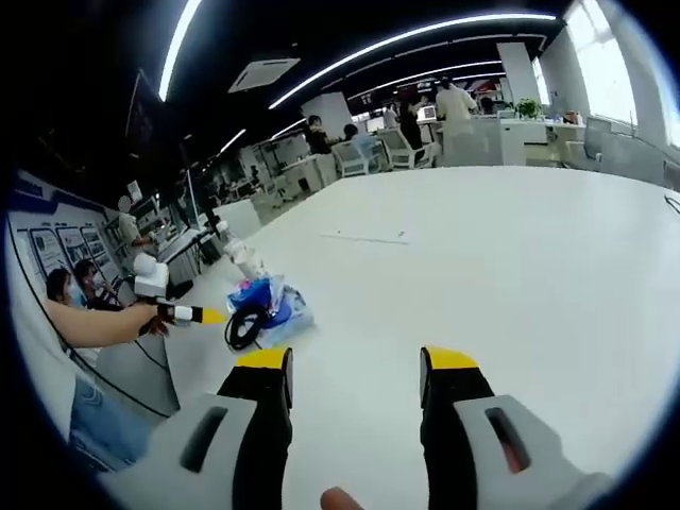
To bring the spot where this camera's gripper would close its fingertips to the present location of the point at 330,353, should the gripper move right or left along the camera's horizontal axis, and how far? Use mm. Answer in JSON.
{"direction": "left", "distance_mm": 41}

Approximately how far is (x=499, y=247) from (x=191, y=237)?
1.004 metres

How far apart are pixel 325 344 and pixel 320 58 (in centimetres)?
454.6

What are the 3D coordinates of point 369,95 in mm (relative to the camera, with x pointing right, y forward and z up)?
(283, 2988, 2487)

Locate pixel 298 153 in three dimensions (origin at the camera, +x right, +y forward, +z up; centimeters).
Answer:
(-133.4, 511.9, 238.8)

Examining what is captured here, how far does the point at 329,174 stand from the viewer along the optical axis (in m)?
3.834

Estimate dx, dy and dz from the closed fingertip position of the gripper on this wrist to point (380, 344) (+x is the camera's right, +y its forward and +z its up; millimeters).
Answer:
(29, 159, -76)

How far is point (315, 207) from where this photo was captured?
0.971 m

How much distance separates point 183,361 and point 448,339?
0.534m

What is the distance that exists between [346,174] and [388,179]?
243.7cm

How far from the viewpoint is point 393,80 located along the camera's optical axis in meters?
4.619

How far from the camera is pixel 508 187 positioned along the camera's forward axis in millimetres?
549

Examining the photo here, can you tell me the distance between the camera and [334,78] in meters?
4.394

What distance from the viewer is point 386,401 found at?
0.212m

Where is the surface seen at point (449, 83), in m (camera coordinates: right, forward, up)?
(1.113, 1.839, 1.882)

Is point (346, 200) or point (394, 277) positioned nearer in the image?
point (394, 277)

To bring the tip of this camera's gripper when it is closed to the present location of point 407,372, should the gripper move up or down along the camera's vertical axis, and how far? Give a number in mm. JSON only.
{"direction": "down", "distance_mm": 93}

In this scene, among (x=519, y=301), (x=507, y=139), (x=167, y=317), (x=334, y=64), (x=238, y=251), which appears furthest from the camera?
(x=334, y=64)

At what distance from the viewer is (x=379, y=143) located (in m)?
3.162

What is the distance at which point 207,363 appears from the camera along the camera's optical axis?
13.16 inches

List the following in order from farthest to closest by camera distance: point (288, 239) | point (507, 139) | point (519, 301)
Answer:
point (507, 139)
point (288, 239)
point (519, 301)

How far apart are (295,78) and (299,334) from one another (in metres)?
4.914

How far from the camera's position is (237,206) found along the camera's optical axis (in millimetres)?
2171

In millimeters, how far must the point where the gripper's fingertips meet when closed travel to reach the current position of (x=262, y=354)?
65

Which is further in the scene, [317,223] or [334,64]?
[334,64]

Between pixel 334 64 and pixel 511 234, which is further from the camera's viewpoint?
pixel 334 64

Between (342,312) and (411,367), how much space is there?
158 mm
